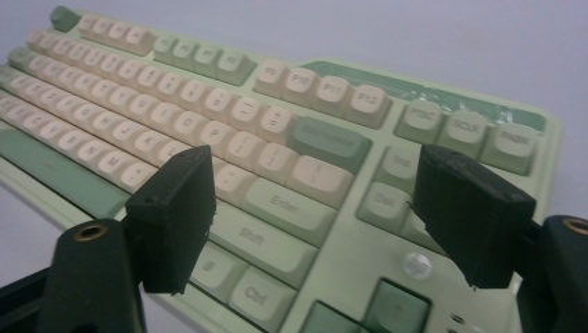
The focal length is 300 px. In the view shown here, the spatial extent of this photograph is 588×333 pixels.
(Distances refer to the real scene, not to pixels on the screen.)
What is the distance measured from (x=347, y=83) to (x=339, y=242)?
0.077m

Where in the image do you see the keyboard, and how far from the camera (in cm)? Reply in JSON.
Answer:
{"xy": [278, 125], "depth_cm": 14.9}

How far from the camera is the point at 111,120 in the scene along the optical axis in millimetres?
177

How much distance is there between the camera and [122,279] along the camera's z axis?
0.175 ft

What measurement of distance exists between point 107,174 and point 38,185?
47 mm

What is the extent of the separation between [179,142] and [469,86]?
17.8 centimetres

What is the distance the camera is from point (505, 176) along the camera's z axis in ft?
0.406

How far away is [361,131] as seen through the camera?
0.478 feet

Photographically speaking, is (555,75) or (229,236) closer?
(229,236)

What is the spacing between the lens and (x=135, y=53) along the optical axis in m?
0.211

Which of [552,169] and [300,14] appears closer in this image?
[552,169]

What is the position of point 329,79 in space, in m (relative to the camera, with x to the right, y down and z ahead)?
(0.018, -0.044, 0.154)

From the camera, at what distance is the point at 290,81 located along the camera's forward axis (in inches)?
6.30

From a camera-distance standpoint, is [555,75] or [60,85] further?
[60,85]

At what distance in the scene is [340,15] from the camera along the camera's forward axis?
0.250 metres

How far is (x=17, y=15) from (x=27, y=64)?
0.608ft

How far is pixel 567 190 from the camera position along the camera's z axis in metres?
0.147

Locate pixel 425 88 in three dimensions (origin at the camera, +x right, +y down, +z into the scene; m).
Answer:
(0.067, -0.040, 0.152)
